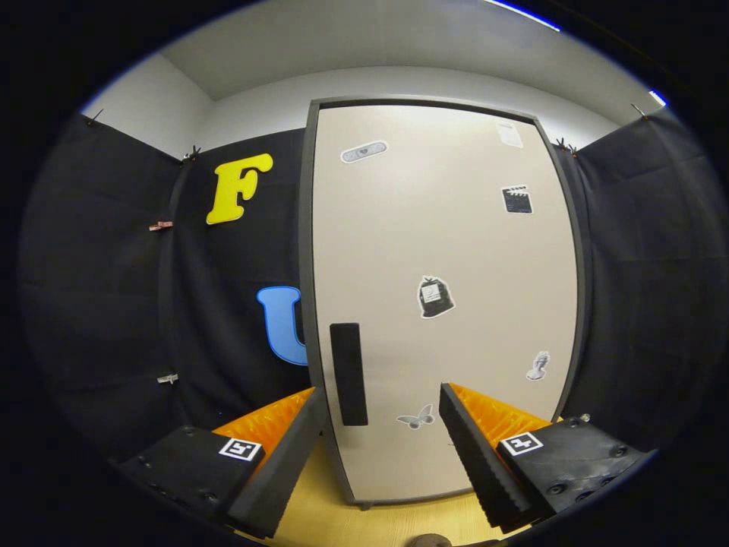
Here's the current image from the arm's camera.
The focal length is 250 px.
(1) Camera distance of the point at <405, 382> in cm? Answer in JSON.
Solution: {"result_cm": 24.5}
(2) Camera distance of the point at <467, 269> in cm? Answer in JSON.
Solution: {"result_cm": 24.9}
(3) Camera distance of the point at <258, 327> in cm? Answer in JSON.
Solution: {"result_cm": 73.3}
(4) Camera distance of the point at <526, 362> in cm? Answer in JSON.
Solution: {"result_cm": 23.7}
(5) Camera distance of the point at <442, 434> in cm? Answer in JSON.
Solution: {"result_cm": 23.8}
